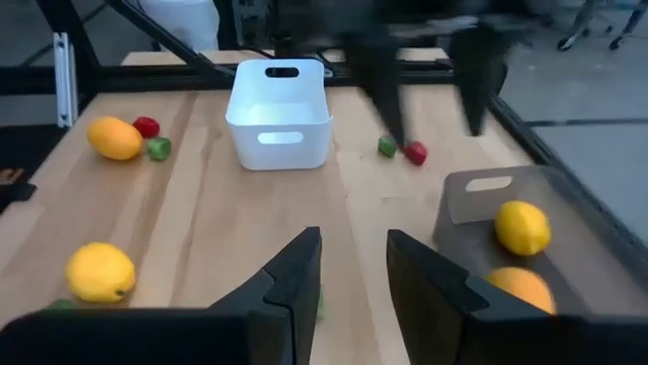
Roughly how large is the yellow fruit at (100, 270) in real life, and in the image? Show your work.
Real span ≈ 5.5 cm
Edge pixels: (100, 242), (100, 301)
Span in pixels = 301 - 242 = 59 px
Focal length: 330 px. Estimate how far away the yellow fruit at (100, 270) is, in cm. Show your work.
Distance = focal length · real span / span in pixels = 330 · 5.5 / 59 = 30.8 cm
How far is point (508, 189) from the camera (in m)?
0.379
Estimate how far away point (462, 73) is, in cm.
24.4
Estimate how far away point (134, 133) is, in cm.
46.0
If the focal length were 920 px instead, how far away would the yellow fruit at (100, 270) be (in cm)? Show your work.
Distance = focal length · real span / span in pixels = 920 · 5.5 / 59 = 85.8 cm
